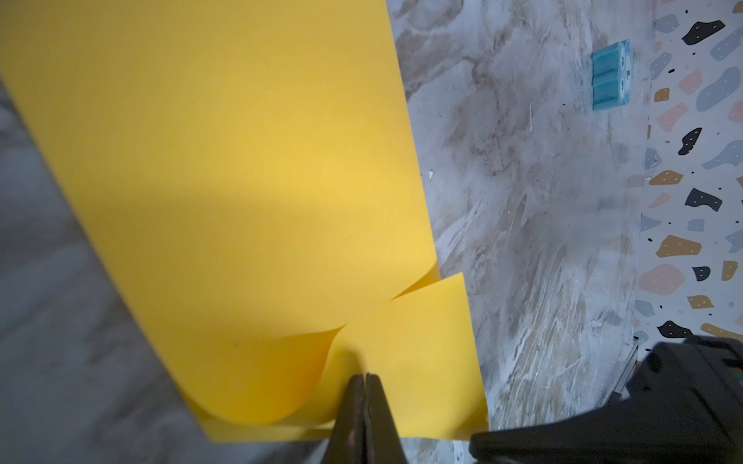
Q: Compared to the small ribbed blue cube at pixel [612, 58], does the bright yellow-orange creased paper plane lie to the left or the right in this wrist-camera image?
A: Left
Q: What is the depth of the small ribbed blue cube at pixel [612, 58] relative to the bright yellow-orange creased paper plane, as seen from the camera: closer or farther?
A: Farther
